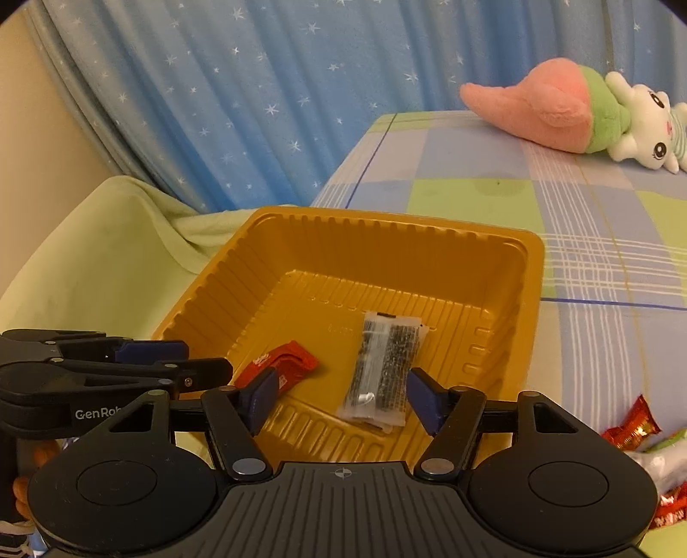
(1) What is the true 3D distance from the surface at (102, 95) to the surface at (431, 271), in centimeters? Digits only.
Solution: 113.5
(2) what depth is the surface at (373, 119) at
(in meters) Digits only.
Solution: 0.634
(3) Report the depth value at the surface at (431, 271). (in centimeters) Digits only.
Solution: 24.7
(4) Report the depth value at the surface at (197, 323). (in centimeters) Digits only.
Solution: 26.8
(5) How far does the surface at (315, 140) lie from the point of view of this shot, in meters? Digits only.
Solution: 0.728
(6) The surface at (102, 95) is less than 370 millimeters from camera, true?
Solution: No.
